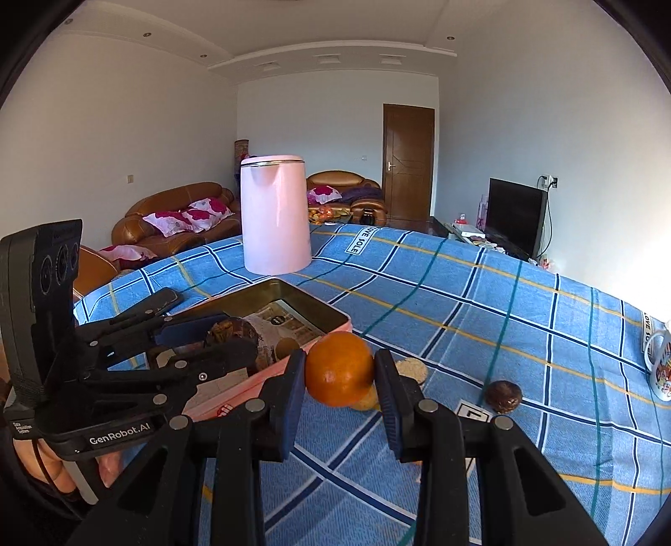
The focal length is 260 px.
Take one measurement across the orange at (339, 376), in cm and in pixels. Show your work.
Physical span ≈ 3.5 cm
Edges: (335, 331), (343, 407)
Span in pixels = sqrt((343 - 335)^2 + (407 - 331)^2) = 76 px
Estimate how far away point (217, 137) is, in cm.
333.1
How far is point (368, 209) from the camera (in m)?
3.322
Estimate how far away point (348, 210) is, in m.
3.234
